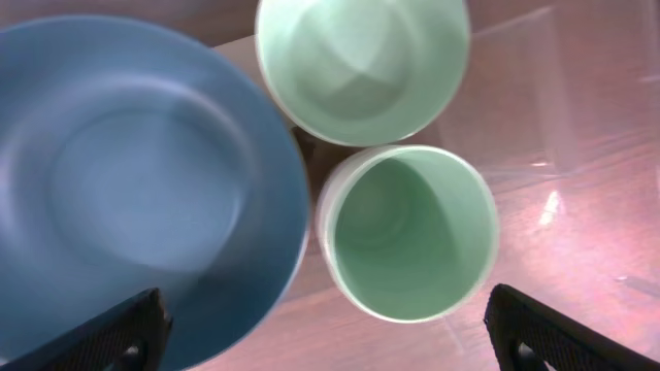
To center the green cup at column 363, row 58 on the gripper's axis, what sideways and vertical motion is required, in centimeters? right: 2.3, then up: 4.9
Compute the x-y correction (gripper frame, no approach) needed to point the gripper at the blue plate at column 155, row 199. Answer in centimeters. left: 12.1, then down: 3.7
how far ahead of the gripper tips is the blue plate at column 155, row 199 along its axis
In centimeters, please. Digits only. 13.2
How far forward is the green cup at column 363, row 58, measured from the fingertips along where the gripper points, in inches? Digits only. 7.2
